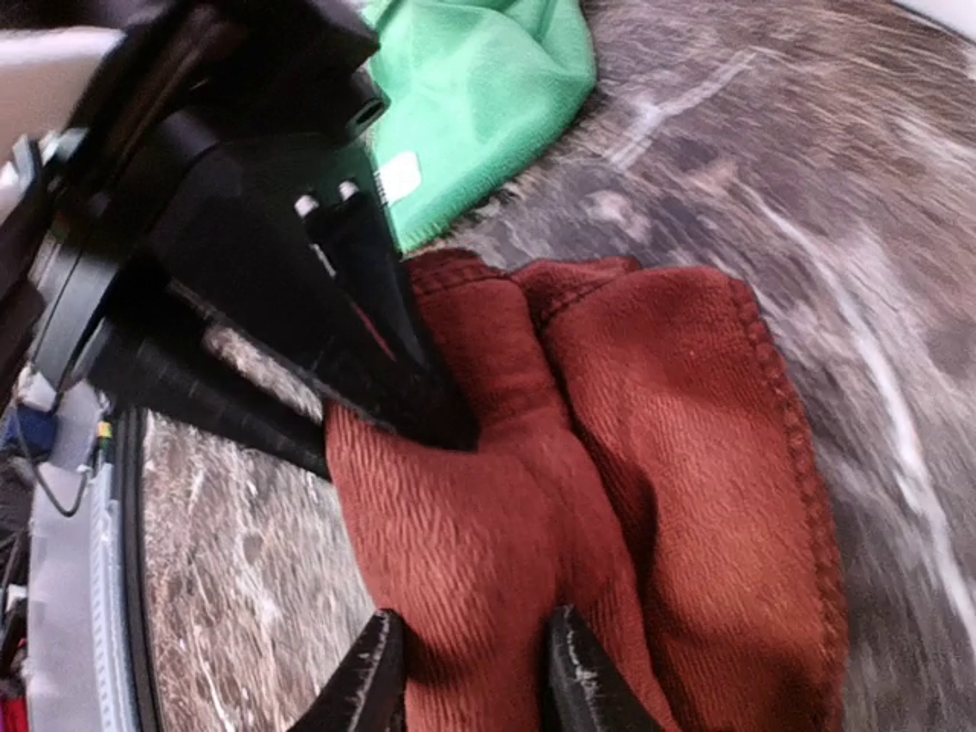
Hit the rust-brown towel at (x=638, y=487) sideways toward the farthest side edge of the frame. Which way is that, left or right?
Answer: left
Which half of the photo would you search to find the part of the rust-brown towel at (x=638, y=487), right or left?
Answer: right
